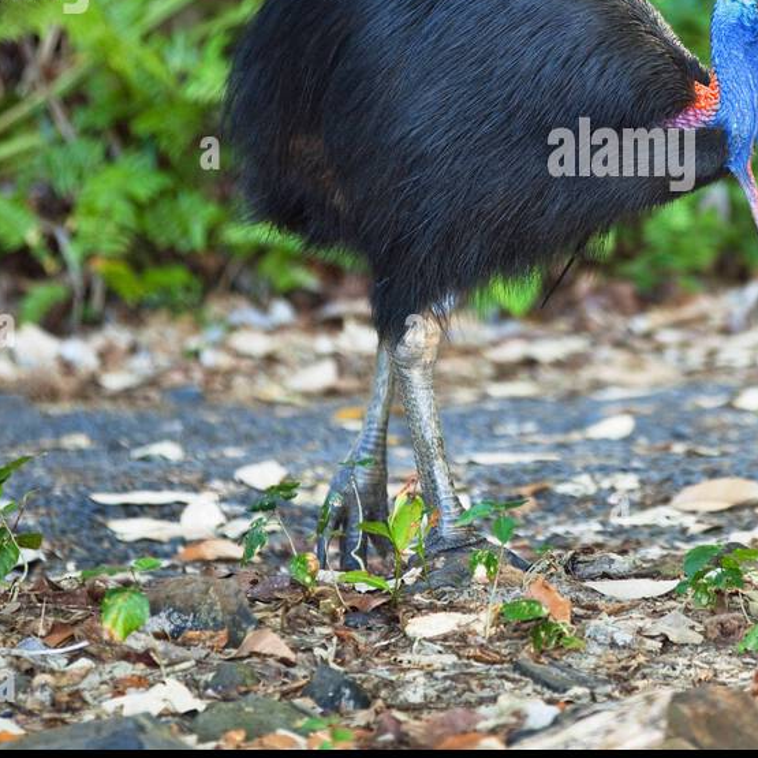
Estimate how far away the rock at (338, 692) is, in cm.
322.7
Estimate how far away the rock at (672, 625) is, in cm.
354.3
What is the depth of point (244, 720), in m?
3.088
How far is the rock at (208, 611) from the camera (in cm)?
363.7
